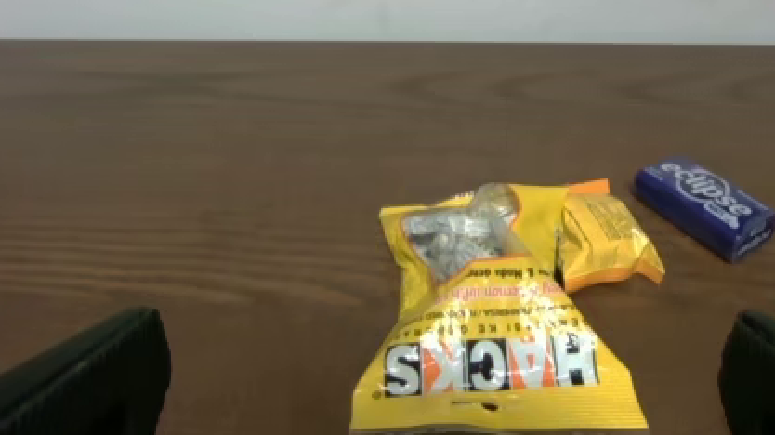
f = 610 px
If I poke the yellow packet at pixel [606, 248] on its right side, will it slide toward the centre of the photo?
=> yes
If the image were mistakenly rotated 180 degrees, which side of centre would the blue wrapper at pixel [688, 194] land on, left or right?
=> left
